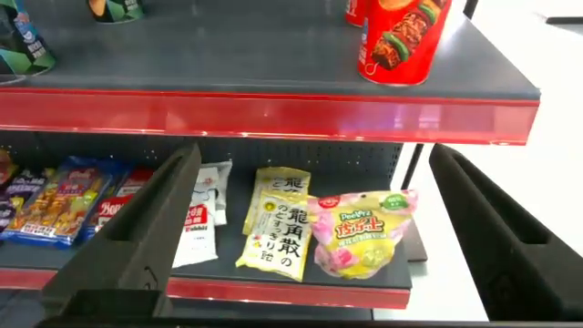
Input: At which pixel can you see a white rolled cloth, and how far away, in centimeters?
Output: White rolled cloth not found
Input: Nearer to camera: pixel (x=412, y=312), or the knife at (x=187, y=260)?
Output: Not found
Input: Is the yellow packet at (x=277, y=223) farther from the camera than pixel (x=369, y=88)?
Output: Yes
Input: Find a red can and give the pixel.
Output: (x=400, y=36)
